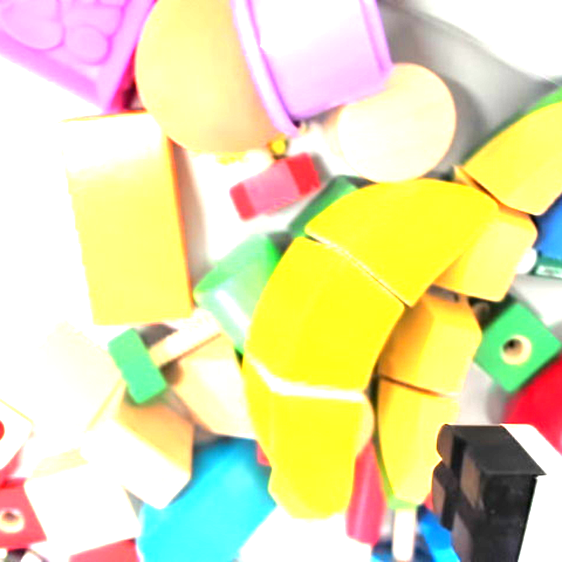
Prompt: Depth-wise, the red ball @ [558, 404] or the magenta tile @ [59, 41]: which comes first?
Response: the magenta tile

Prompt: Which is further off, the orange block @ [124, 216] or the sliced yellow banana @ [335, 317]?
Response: the orange block

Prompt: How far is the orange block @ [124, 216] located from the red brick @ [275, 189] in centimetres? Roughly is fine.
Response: 6cm

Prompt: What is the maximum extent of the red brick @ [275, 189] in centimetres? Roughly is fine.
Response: 4cm

